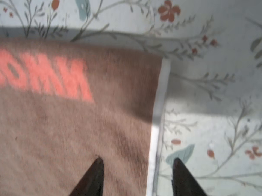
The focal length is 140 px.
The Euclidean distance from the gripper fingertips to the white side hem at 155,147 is 4.0 centimeters.
